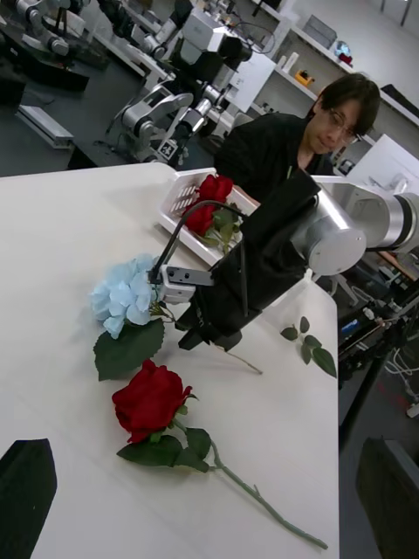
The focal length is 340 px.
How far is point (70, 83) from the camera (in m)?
3.500
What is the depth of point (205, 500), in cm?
36.8
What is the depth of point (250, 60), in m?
2.632
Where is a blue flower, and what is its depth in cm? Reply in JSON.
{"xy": [125, 296], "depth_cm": 42.8}
